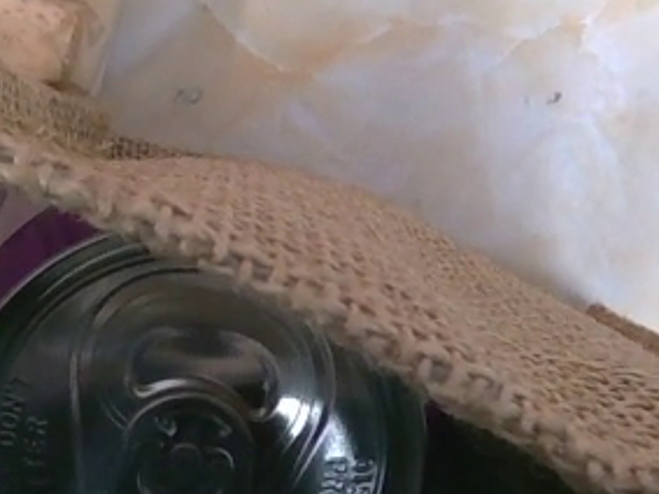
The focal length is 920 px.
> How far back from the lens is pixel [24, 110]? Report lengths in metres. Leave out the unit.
0.127
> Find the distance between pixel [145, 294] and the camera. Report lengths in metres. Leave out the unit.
0.105
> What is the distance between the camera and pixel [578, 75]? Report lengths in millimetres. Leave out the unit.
224
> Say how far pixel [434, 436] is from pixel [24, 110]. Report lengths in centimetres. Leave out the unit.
7.5
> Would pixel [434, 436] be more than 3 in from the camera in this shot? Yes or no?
yes
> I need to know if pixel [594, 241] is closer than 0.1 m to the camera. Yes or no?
no
